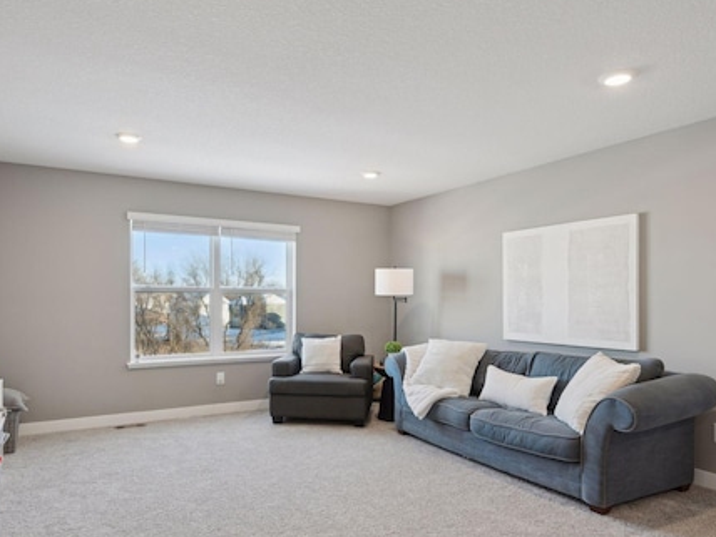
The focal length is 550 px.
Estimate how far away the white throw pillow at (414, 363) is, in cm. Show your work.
Edges: (406, 346), (407, 382)
True span: about 32.4 cm
Apparent span = sqrt((407 - 406)^2 + (382 - 346)^2) = 36 px
Distance from the camera = focal length * true span / apparent span = 550 * 32.4 / 36 = 495.0 cm
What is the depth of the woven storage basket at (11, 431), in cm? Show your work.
Edges: (14, 409), (8, 454)
True span: about 36.0 cm
Apparent span = sqrt((14 - 8)^2 + (454 - 409)^2) = 45 px
Distance from the camera = focal length * true span / apparent span = 550 * 36.0 / 45 = 440.0 cm
